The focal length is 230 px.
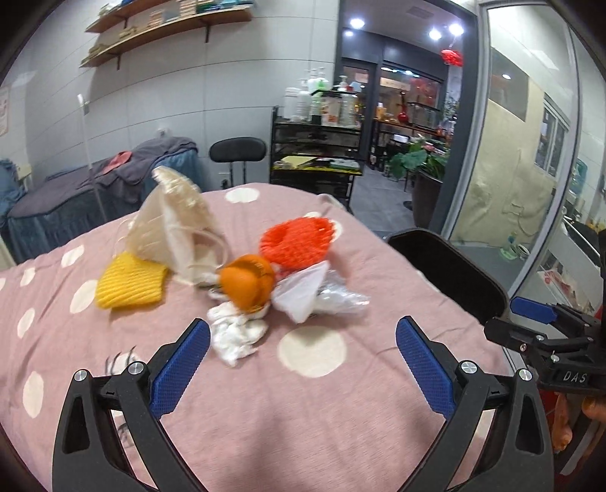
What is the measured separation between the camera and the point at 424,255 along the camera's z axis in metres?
0.528

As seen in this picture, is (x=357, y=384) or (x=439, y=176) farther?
(x=439, y=176)

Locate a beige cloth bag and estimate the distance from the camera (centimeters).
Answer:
(170, 223), 21.7 centimeters

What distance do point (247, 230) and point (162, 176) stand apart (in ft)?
0.498

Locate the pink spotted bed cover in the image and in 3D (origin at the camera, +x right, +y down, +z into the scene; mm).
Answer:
(303, 409), at (-1, 120, 152)

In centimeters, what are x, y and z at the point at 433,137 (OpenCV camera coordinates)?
(247.7, -222.6, 354.3)

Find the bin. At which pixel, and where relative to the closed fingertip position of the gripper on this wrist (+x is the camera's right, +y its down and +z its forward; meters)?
(454, 273), offset (0.356, 0.010, 0.336)

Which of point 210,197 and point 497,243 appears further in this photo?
point 497,243

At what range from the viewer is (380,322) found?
0.224 m

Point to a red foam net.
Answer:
[297,242]

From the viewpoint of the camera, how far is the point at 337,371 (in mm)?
191

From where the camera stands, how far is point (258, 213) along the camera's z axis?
366 millimetres

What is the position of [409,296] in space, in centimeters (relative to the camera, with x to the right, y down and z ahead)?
(11.9, 4.8, 24.1)

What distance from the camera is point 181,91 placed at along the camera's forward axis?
978 mm

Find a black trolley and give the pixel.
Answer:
(314,151)

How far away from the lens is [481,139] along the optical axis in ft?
3.672

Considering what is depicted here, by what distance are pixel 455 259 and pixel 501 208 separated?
174.9 centimetres

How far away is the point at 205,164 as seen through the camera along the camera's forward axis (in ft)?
4.186

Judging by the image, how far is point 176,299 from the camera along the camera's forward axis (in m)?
0.238

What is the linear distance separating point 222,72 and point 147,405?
1.457 m

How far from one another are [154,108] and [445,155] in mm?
2653

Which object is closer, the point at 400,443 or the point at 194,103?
the point at 400,443

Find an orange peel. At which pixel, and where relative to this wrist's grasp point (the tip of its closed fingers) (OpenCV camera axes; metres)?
[247,282], offset (-0.056, -0.007, 0.096)
